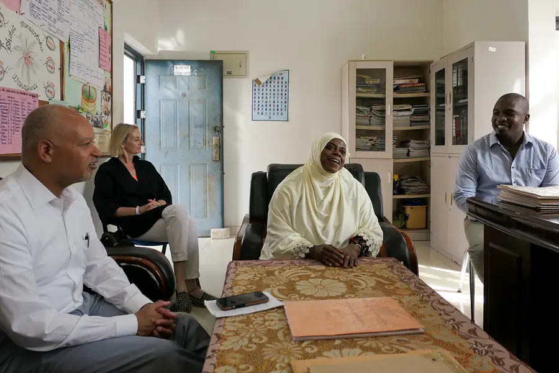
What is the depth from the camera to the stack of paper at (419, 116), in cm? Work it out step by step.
Edge pixels: (419, 104), (419, 126)
Physical span parallel to the image plane ~ 23.8 cm
Apparent span = 126 - 104 = 22 px
Focal length ~ 400 px
Depth = focal length * physical span / apparent span = 400 * 23.8 / 22 = 432.7 cm
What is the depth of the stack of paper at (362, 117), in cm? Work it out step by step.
Edge pixels: (363, 106), (363, 125)
Physical span parallel to the image plane ~ 20.8 cm
Apparent span = 125 - 106 = 19 px
Depth = focal length * physical span / apparent span = 400 * 20.8 / 19 = 437.9 cm
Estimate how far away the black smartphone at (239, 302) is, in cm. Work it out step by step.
Edge pixels: (217, 305), (267, 296)
Physical span parallel to the image plane ~ 14.8 cm
Apparent span = sqrt((267 - 217)**2 + (305 - 296)**2) = 51 px
Depth = focal length * physical span / apparent span = 400 * 14.8 / 51 = 116.1 cm
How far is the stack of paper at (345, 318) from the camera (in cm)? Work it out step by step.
Edge pixels: (288, 327), (417, 320)
Physical span parallel to the image plane ~ 33.2 cm
Apparent span = sqrt((417 - 288)**2 + (327 - 320)**2) = 129 px
Depth = focal length * physical span / apparent span = 400 * 33.2 / 129 = 102.9 cm
